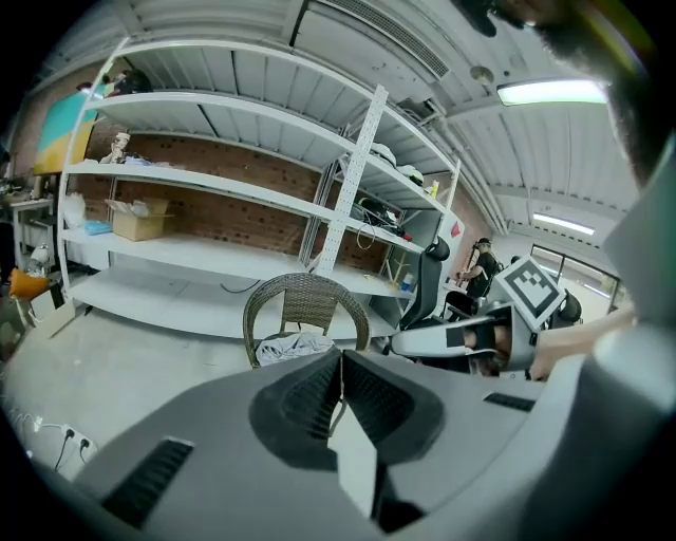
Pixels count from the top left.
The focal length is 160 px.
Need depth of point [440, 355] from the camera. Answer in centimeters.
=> About 12.6 cm.
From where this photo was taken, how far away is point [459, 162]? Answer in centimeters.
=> About 112.6 cm.
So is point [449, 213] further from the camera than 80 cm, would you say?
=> Yes.
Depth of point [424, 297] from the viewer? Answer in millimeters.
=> About 1100 mm.
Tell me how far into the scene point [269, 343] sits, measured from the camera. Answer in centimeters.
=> About 57.0 cm.
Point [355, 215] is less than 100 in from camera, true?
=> Yes.
